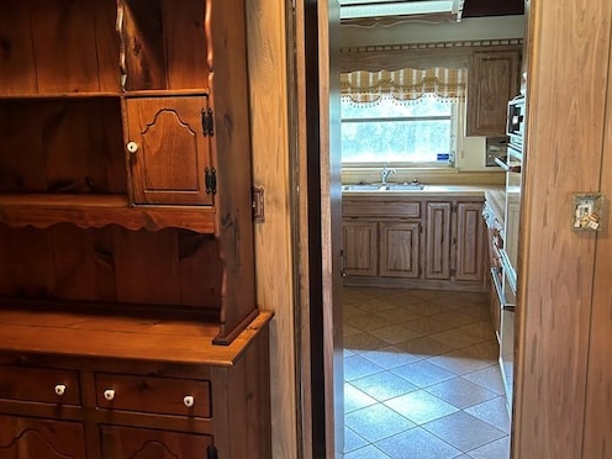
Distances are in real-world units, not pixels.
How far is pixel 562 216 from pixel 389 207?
10.2 ft

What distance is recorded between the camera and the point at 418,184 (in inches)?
215

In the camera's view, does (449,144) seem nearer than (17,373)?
No

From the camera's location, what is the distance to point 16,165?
230 centimetres

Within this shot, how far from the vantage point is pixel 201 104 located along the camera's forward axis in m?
1.79

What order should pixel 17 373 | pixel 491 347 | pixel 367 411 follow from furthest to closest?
pixel 491 347 → pixel 367 411 → pixel 17 373

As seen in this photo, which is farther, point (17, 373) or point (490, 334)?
point (490, 334)

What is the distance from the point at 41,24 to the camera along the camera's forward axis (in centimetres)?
215

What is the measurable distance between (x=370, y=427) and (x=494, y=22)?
3.75 metres

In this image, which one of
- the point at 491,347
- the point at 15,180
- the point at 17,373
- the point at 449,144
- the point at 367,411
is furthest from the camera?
the point at 449,144

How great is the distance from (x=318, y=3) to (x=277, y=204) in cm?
74

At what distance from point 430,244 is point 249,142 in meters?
3.30

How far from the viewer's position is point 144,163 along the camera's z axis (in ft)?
6.14

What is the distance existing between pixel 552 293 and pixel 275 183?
3.44 feet

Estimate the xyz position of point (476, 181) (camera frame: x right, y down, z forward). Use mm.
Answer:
(1603, -446, 5384)

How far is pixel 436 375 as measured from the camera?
11.5ft

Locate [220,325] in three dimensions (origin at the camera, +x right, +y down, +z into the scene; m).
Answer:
(-0.31, 0.34, 2.02)

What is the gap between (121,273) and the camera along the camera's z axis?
231 cm

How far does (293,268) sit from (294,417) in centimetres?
60

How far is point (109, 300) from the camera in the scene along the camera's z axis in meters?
2.35

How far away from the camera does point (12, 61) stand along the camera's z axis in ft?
7.19

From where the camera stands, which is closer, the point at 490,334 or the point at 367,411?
the point at 367,411

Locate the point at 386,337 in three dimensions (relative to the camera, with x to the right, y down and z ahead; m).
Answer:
(0.58, 0.78, 4.14)
